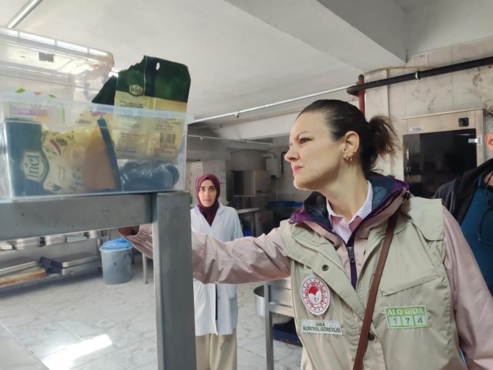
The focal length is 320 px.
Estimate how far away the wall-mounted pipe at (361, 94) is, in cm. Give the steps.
Opposite edges: (361, 74), (362, 112)
Physical size ≈ 32.9 cm
Apparent size = sqrt((362 - 361)^2 + (112 - 74)^2) = 38 px
Depth = focal length * physical size / apparent size = 320 * 32.9 / 38 = 277.1 cm
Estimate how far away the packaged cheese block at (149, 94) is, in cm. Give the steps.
Opposite edges: (145, 55), (145, 157)
Physical size ≈ 16.7 cm
Apparent size = 157 - 55 = 102 px
Depth = focal length * physical size / apparent size = 320 * 16.7 / 102 = 52.4 cm
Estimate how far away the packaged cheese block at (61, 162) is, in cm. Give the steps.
Opposite edges: (5, 159), (115, 154)
Physical size ≈ 16.0 cm
Apparent size = sqrt((115 - 5)^2 + (159 - 154)^2) = 110 px
Depth = focal length * physical size / apparent size = 320 * 16.0 / 110 = 46.5 cm
